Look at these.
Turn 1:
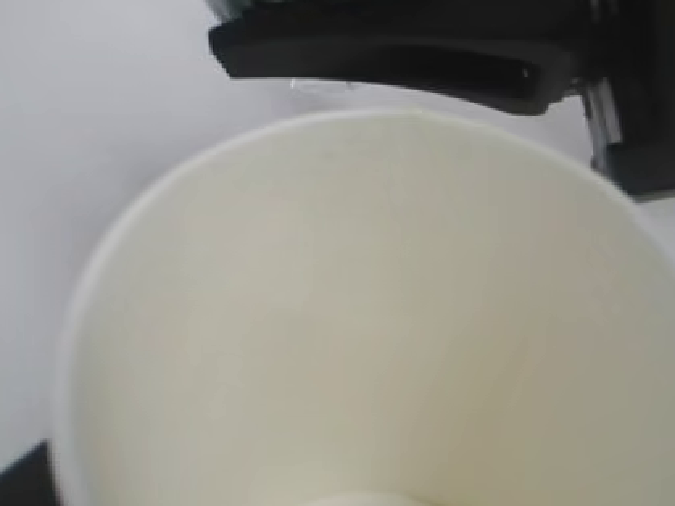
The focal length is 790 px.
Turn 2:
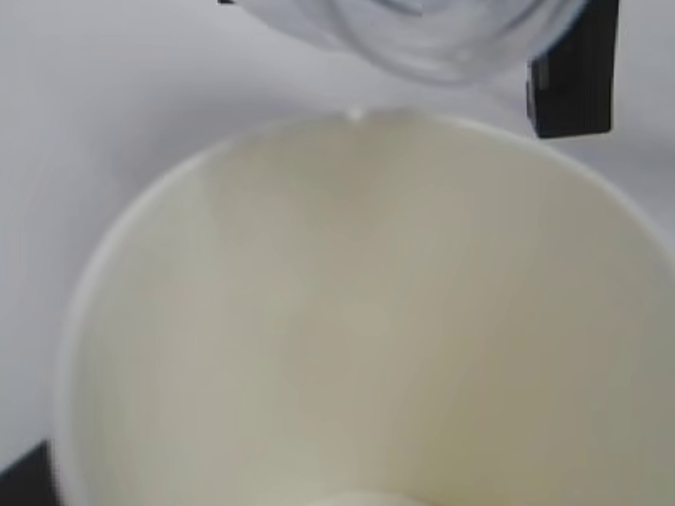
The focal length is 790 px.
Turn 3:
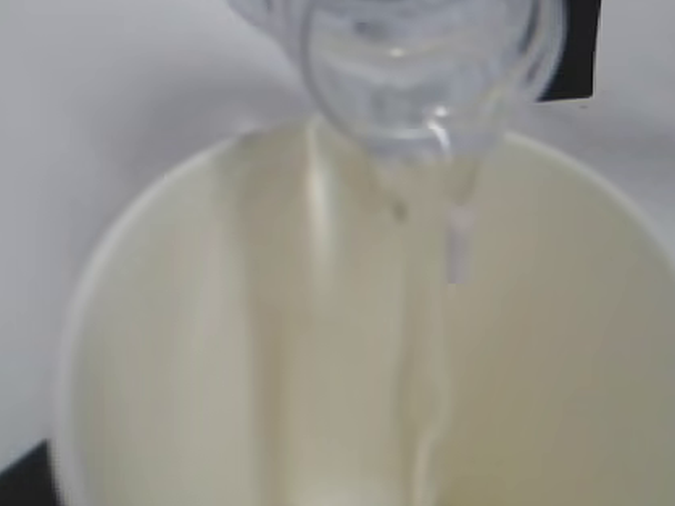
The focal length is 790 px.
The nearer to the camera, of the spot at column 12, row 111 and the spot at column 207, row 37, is the spot at column 12, row 111.
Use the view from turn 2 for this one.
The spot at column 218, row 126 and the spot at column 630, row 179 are 15 centimeters apart.
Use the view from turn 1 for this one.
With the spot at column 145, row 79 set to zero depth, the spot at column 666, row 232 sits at -5 centimeters.
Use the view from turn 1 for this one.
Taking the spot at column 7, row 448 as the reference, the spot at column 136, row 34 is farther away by 15 centimeters.
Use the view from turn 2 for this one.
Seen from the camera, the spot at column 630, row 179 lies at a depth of 29 centimeters.
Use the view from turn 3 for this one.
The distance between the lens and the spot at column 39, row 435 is 20 centimeters.
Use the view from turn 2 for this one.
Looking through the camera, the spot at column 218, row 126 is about 30 centimeters away.
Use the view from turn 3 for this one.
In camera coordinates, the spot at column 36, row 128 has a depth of 29 centimeters.
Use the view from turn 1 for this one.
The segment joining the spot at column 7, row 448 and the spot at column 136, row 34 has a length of 20 centimeters.
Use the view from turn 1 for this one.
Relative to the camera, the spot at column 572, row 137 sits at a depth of 31 centimeters.
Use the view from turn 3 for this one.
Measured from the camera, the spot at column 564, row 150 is 29 centimeters away.
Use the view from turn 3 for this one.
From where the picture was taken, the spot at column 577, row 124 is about 31 centimeters away.
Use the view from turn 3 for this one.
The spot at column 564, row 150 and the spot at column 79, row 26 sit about 21 centimeters from each other.
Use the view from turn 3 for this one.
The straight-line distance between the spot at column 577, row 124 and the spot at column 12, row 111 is 21 centimeters.
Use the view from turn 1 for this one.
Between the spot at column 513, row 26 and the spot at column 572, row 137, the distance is 18 centimeters.
